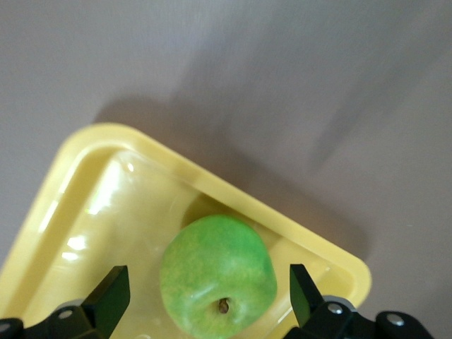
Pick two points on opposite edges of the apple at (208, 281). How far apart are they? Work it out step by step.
True span ≈ 7.9 cm
Opposite edges: (166, 311), (263, 243)
Apparent span = √((263 − 166)² + (311 − 243)²) = 118 px
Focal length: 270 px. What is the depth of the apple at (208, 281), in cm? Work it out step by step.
Depth = focal length × true span ÷ apparent span = 270 × 7.9 ÷ 118 = 18.1 cm
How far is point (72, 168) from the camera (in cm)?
17.0
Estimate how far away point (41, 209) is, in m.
0.176
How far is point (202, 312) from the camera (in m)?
0.170
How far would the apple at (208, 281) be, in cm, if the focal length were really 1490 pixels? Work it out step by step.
Depth = focal length × true span ÷ apparent span = 1490 × 7.9 ÷ 118 = 99.8 cm
